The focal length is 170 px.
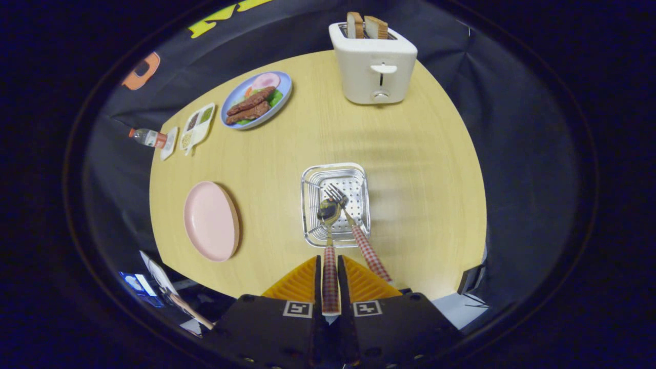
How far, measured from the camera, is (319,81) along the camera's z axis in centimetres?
31.6

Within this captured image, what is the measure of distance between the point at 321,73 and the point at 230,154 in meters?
0.33

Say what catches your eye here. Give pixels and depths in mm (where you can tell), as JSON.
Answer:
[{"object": "white toaster", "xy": [373, 66]}, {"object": "fork", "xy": [353, 225]}, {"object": "pink plate", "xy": [210, 220], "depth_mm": 313}, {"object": "big round wooden tabletop", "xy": [307, 138], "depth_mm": 304}, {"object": "wire cutlery holder", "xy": [335, 172]}, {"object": "blue plate", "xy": [284, 95], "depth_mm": 291}]

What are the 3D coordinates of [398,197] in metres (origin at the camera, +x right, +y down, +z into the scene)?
(0.113, 0.019, 0.267)

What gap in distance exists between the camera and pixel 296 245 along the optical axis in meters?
0.29

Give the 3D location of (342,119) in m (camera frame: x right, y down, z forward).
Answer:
(0.019, -0.154, 0.297)

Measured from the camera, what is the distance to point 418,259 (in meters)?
0.25

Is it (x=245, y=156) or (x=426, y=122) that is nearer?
(x=426, y=122)

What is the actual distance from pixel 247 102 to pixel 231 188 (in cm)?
23.3

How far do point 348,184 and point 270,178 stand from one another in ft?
0.50

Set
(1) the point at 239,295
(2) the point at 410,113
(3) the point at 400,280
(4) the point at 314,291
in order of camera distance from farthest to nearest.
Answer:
(1) the point at 239,295, (2) the point at 410,113, (3) the point at 400,280, (4) the point at 314,291

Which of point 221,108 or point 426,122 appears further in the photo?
point 221,108

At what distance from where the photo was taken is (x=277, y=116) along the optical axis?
12.67 inches

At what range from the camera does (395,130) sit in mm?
278

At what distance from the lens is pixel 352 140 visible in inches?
11.40

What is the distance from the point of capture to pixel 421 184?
26.2 cm

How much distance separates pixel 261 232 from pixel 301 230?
0.09 metres

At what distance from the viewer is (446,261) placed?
0.771ft
